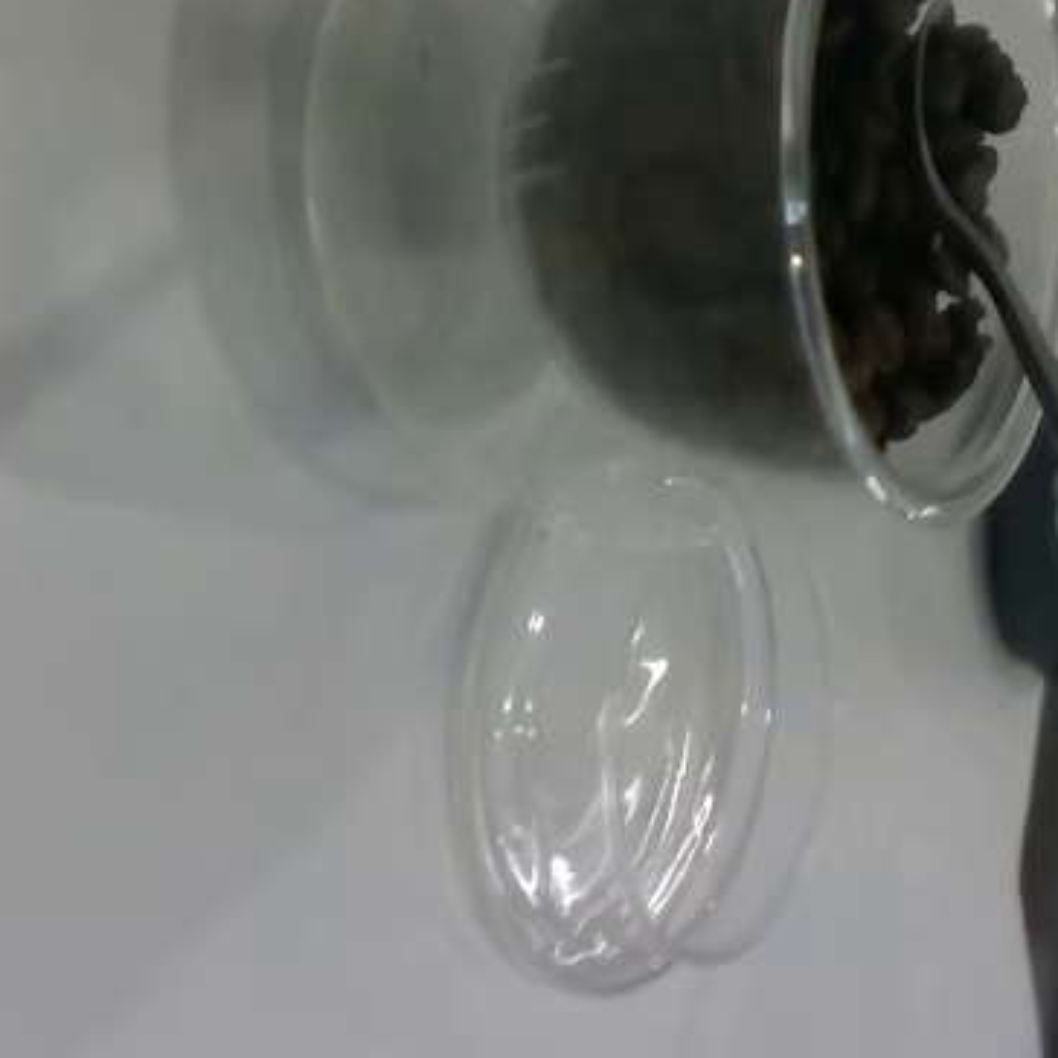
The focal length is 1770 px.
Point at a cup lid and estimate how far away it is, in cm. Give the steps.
Position in the image: (637, 736)
Opposite edges: (640, 463), (640, 978)
Apparent size = 978 - 463 = 515 px
True size ~ 9.1 cm
Distance = focal length * true size / apparent size = 1770 * 9.1 / 515 = 31.3 cm
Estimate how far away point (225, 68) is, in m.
0.23
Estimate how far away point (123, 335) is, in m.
0.21
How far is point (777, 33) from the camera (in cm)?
19.5
